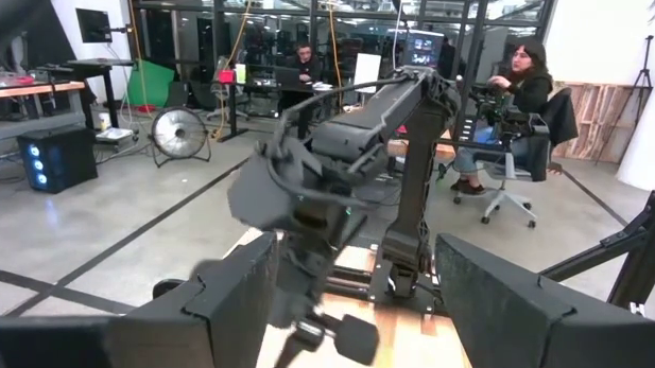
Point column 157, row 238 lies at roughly 7.8 feet from the camera.
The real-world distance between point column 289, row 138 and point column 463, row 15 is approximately 13.6 feet.
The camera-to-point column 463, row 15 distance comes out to 12.2 feet.
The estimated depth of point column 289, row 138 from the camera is 0.9 feet.
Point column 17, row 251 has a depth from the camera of 7.0 feet.
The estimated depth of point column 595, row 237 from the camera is 9.2 feet.
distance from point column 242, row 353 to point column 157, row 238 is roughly 8.5 feet
